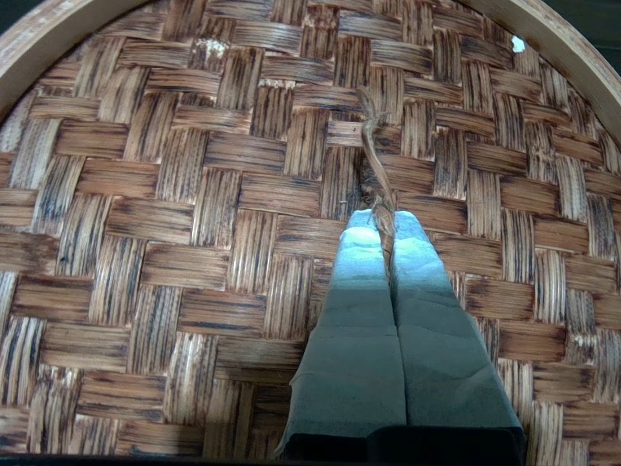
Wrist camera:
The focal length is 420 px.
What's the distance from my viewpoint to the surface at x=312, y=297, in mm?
146 mm.

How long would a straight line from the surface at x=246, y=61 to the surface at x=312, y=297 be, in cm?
9.6 cm.

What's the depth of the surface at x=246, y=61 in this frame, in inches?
6.6 in.

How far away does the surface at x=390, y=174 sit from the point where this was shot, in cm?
15.9 cm.

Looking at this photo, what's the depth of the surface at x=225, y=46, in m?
0.170 m.

